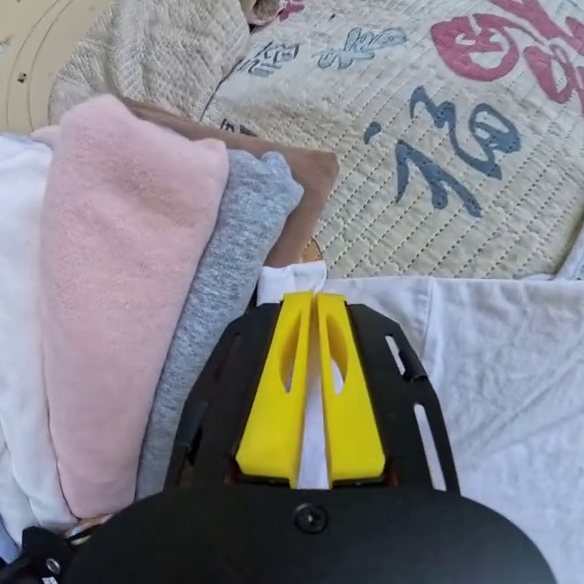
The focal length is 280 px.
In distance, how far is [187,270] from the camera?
159 mm

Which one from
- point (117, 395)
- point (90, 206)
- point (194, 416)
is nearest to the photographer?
point (194, 416)

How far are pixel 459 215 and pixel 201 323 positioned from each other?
196 mm

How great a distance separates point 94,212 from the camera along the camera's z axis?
116mm

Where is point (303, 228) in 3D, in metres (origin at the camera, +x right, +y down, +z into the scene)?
(0.009, -0.051, 0.221)

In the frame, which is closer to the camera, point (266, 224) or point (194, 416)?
point (194, 416)

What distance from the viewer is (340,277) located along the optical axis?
22.0 cm

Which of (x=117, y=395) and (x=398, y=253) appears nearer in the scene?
(x=117, y=395)

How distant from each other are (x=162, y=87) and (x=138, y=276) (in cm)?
34.1

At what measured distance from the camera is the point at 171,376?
0.597ft

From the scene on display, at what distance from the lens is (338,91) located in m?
0.236

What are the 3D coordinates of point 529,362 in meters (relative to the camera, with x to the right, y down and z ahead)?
(0.139, 0.041, 0.125)

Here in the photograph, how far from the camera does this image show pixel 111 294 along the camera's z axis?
0.434ft

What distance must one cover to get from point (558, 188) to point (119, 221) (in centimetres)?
27.9

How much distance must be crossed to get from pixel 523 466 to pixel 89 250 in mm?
267

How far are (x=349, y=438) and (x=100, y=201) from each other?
144 millimetres

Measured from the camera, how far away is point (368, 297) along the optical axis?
20.1cm

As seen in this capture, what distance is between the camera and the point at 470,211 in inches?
6.88

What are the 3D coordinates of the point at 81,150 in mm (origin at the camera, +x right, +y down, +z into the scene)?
(-101, -67, 104)

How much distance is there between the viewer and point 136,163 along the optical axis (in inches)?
4.61

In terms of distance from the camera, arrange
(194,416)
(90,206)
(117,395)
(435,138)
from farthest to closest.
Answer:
(435,138)
(117,395)
(90,206)
(194,416)

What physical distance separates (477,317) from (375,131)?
174 millimetres

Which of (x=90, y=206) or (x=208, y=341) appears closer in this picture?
(x=90, y=206)
